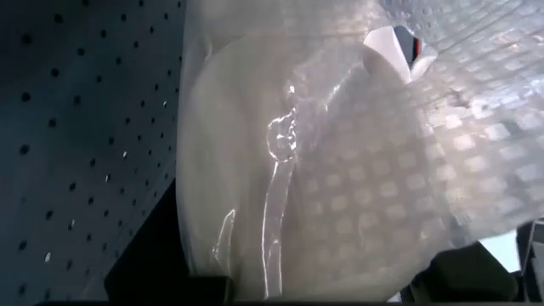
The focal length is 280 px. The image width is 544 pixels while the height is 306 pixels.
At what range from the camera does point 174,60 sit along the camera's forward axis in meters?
0.294
